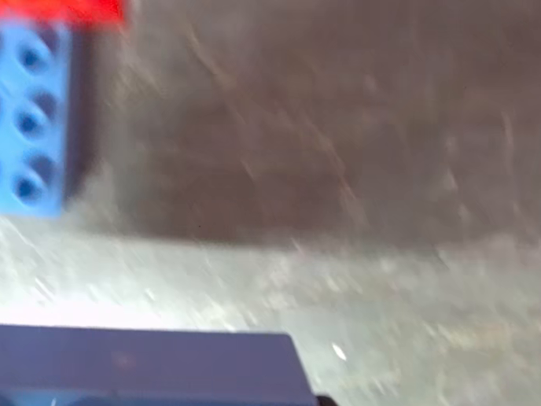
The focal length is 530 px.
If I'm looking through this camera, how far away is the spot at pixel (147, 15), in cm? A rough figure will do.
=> 15 cm
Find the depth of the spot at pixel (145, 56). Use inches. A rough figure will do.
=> 6 in
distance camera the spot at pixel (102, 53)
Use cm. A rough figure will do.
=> 15 cm
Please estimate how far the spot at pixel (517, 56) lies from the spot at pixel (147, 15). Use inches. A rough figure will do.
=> 4 in
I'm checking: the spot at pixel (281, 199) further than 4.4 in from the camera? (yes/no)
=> yes
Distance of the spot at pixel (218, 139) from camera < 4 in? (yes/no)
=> no
